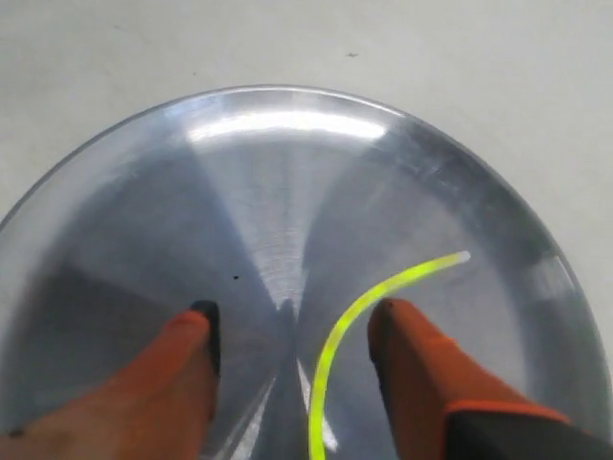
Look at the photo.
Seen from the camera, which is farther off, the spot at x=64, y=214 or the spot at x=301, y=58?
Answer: Looks like the spot at x=301, y=58.
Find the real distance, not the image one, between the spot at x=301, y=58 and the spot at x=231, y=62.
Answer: Roughly 4.1 centimetres.
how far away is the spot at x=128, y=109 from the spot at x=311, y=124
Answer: About 9.6 centimetres, straight-line.
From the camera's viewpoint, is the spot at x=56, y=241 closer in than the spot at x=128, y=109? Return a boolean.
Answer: true
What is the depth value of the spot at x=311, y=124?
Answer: Its depth is about 24.4 centimetres.
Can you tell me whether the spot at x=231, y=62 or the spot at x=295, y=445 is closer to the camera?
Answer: Pretty sure it's the spot at x=295, y=445.
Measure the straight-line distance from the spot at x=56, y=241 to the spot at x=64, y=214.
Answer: I'd say 1.3 centimetres.
